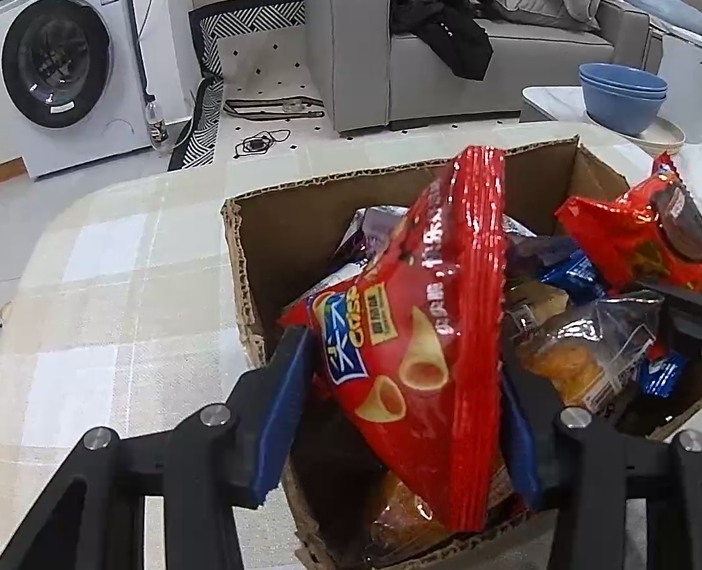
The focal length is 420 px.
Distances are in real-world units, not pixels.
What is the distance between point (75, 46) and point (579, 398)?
217.4cm

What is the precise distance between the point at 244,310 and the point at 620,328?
0.158 m

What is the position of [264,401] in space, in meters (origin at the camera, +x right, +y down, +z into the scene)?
(-0.020, 0.026, 0.089)

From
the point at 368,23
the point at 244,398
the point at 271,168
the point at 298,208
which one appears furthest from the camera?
the point at 368,23

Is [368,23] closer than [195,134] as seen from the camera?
Yes

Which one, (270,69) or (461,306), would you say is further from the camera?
(270,69)

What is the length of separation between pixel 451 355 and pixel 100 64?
2024 mm

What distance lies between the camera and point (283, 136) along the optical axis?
68.64 inches

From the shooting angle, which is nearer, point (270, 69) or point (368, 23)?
point (368, 23)

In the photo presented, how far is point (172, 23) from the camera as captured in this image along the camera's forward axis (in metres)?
1.497

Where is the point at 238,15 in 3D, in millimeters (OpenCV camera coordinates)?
(-727, -1582, 2046)

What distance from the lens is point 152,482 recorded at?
7.1cm

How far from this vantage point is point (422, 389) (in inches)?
3.90

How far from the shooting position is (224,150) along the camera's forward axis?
1700 mm

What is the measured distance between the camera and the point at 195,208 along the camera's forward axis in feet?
1.439

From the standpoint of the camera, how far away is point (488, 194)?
3.88 inches

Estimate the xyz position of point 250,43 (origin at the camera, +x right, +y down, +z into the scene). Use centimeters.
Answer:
(-65.2, -145.0, 217.8)

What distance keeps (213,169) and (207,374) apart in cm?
30.3

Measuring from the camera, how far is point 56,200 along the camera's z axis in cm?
162.7

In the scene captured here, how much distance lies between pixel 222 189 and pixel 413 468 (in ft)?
1.394

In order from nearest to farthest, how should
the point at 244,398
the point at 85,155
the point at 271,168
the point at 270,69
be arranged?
the point at 244,398, the point at 271,168, the point at 85,155, the point at 270,69

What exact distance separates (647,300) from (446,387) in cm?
10.8

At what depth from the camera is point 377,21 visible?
4.072 ft
